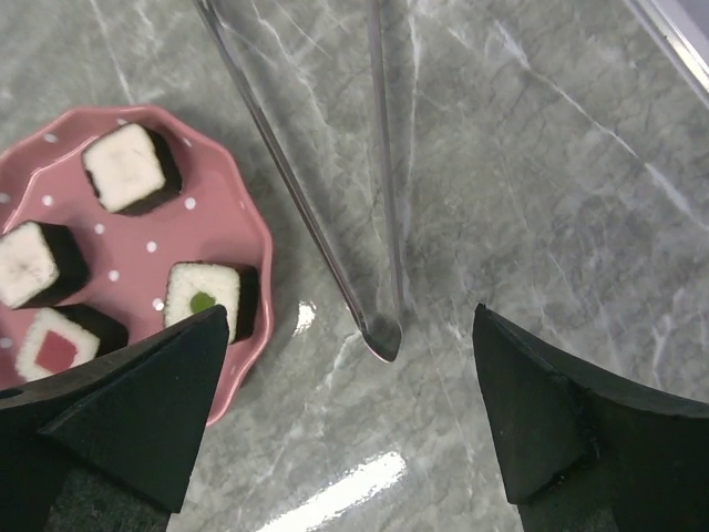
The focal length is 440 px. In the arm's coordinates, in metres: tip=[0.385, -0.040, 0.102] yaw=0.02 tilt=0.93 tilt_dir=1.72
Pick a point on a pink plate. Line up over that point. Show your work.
Pink plate: at (213, 224)
Where the gripper would land: (383, 304)
Gap right in the picture ≈ -0.094 m
Gap up in the picture ≈ 0.045 m
Picture right, in the arm's axes = (cos(yaw), sin(yaw)) = (cos(0.02), sin(0.02)) = (1.000, 0.020)
Picture up, in the arm's axes = (-sin(yaw), cos(yaw)) = (-0.020, 1.000)
Move = gap right × picture right + gap up × picture up = -0.094 × (1.000, 0.020) + 0.045 × (-0.020, 1.000) = (-0.095, 0.043) m
Target = tip + move = (0.385, -0.040) + (-0.095, 0.043) = (0.290, 0.003) m
Distance to move = √((-0.095)² + 0.043²) = 0.104 m
Lined up before the move (within 0.02 m)? 0.104 ≥ 0.02, so no
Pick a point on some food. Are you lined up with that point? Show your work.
Food: at (129, 165)
Where the gripper would land: (383, 304)
Gap right in the picture ≈ -0.130 m
Gap up in the picture ≈ 0.074 m
Picture right, in the arm's axes = (cos(yaw), sin(yaw)) = (cos(0.02), sin(0.02)) = (1.000, 0.020)
Picture up, in the arm's axes = (-sin(yaw), cos(yaw)) = (-0.020, 1.000)
Move = gap right × picture right + gap up × picture up = -0.130 × (1.000, 0.020) + 0.074 × (-0.020, 1.000) = (-0.131, 0.071) m
Target = tip + move = (0.385, -0.040) + (-0.131, 0.071) = (0.254, 0.031) m
Distance to move = √((-0.131)² + 0.071²) = 0.149 m
Lined up (within 0.02 m)? 0.149 ≥ 0.02, so no
